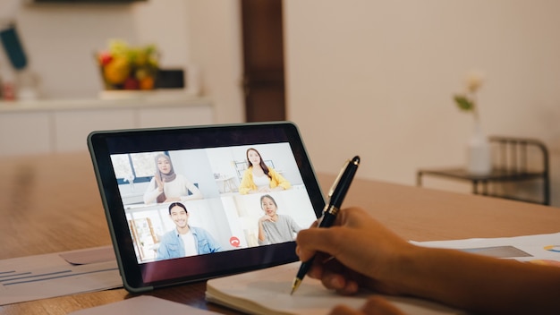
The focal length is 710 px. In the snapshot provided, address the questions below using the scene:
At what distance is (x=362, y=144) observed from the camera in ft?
12.6

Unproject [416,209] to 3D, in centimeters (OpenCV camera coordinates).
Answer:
(22, 8, 112)

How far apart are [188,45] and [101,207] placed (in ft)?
14.4

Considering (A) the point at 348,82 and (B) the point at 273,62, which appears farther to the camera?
(B) the point at 273,62

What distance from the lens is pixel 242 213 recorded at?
0.77m

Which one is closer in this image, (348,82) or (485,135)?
(485,135)

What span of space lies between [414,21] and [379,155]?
2.34ft

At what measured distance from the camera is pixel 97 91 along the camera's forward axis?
515cm

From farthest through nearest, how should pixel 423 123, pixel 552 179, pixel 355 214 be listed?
pixel 423 123, pixel 552 179, pixel 355 214

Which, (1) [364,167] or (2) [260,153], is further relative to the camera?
(1) [364,167]

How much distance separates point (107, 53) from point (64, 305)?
410cm

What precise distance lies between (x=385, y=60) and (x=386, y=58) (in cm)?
1

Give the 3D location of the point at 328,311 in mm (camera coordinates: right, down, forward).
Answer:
(39, 125, 574)

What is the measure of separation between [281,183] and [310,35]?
350 cm

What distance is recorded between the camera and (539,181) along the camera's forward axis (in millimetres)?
2832

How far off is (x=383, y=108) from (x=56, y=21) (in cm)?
255

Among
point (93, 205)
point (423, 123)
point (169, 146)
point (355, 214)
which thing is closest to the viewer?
point (355, 214)

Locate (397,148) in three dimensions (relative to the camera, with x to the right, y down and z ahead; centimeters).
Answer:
(59, -5, 356)

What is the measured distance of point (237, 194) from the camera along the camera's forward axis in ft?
2.58

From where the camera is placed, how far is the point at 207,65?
535 cm

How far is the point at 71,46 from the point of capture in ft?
16.4

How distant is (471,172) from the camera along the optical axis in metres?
2.80

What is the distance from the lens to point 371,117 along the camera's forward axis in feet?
12.2
